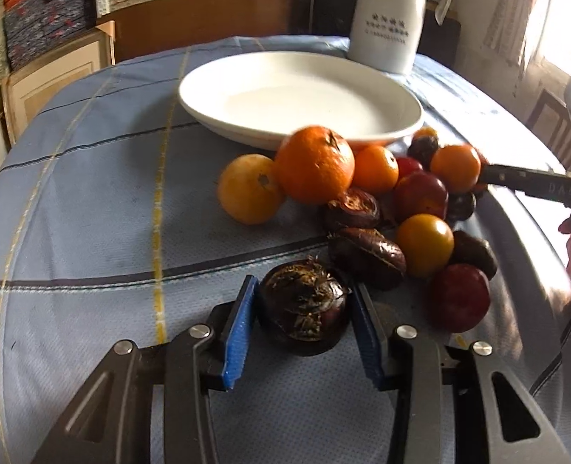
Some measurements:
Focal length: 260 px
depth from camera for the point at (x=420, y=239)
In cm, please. 12.5 centimeters.
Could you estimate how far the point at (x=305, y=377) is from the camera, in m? 0.110 meters.
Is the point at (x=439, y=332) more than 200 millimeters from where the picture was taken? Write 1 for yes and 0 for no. 0
